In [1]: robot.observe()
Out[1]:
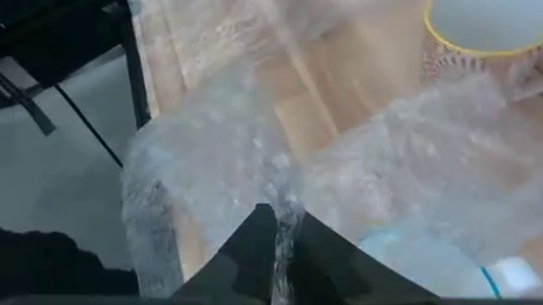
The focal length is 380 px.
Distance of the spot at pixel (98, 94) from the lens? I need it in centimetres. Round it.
Approximately 163 centimeters.
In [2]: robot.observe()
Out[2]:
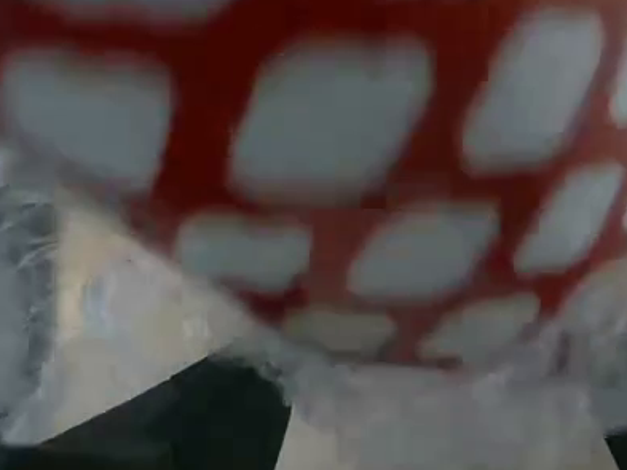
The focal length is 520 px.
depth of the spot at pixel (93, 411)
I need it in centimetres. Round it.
Approximately 19 centimeters.
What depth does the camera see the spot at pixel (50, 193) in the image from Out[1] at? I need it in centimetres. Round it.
It's roughly 141 centimeters from the lens.
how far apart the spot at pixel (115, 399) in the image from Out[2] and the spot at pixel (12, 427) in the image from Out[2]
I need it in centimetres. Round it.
Around 5 centimeters, point to point.
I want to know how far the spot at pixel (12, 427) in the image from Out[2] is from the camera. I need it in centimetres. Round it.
Its depth is about 21 centimeters.
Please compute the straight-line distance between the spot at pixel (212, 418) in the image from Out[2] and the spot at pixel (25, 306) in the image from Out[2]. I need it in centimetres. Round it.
~20 centimeters
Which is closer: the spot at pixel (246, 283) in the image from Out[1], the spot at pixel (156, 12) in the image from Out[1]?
The spot at pixel (246, 283) in the image from Out[1] sits closer.
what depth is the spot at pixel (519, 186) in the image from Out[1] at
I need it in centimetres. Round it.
Roughly 32 centimeters from the viewpoint.
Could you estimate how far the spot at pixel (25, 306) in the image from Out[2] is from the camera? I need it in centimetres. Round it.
Maybe 23 centimeters.
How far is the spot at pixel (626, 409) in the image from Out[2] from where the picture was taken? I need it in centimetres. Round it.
It's 8 centimeters away.
